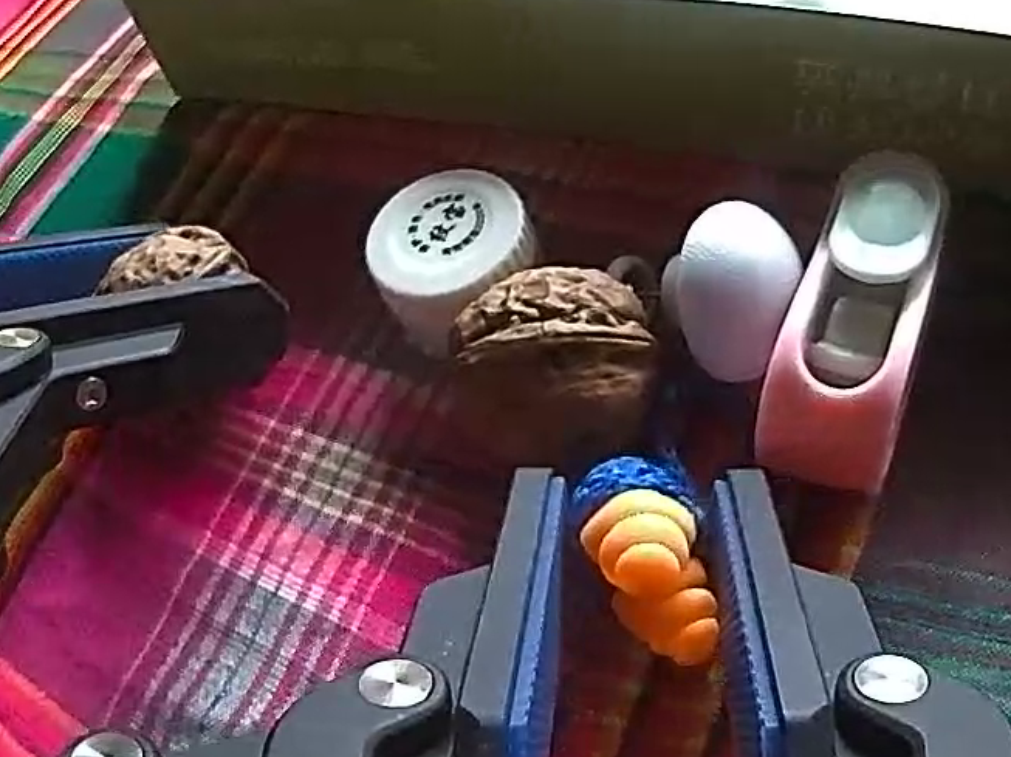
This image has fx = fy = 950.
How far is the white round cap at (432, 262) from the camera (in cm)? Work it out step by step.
Physical size ≈ 2.7 cm
Opposite edges: (388, 307), (509, 184)
Size in the image = √((509 - 388)² + (307 - 184)²) = 173 px
Depth = focal length × physical size / size in the image = 950 × 2.7 / 173 = 14.8 cm
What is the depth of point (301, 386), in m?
0.155
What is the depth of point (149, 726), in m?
0.118
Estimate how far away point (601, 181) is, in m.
0.174
